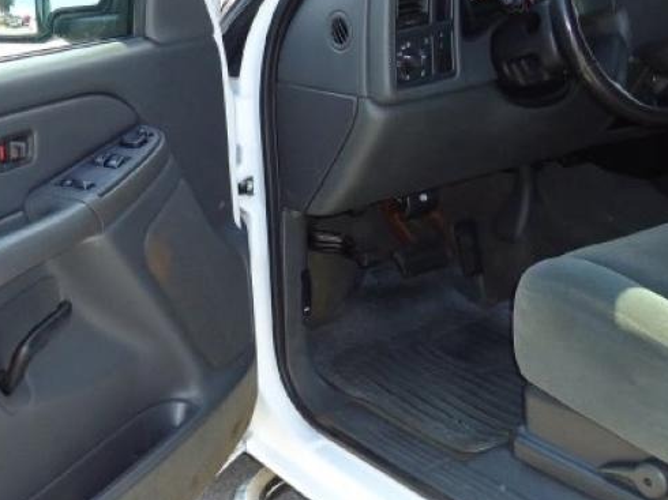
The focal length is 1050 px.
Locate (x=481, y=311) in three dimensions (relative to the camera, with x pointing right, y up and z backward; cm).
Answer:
(39, -16, -282)

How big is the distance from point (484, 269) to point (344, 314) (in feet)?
1.54

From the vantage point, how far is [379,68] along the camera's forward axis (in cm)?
207

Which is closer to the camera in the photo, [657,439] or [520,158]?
[657,439]

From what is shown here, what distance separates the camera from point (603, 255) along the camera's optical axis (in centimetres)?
193

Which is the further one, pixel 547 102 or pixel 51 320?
pixel 547 102

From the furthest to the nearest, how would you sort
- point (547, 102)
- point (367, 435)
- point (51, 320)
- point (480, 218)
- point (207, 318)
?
point (480, 218), point (547, 102), point (367, 435), point (207, 318), point (51, 320)

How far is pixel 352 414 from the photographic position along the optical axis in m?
2.16

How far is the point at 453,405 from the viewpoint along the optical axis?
89.8 inches

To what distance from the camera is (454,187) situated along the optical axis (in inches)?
114

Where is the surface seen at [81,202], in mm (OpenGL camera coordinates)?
(-350, 66, -1443)

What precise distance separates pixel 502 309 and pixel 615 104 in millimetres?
853

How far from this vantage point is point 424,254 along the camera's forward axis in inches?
112

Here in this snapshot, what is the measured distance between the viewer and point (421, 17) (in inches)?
84.9

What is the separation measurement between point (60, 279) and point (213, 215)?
0.41 meters

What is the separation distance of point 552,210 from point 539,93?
2.12 feet

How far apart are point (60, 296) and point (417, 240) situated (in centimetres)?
151

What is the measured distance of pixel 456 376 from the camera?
243cm

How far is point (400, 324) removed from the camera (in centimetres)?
269

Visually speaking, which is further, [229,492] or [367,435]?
[229,492]

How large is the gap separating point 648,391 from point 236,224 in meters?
0.76

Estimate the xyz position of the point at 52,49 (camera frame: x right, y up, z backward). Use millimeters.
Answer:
(-422, 300, -1581)

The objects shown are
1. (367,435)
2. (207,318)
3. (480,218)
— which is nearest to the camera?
(207,318)
